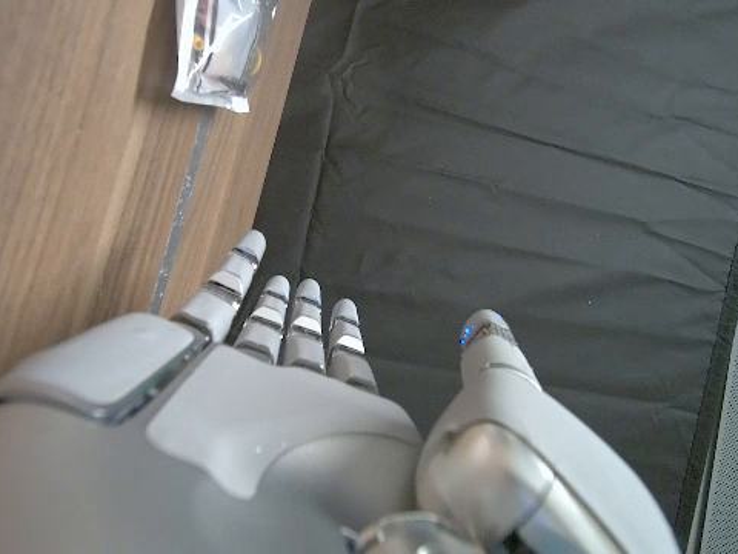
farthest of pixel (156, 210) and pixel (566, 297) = pixel (566, 297)
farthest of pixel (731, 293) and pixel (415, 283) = pixel (731, 293)
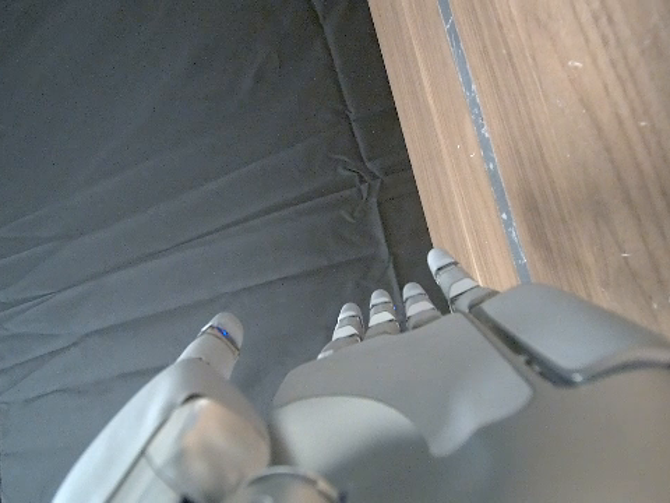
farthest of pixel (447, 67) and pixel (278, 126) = pixel (278, 126)
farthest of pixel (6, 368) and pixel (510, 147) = pixel (6, 368)
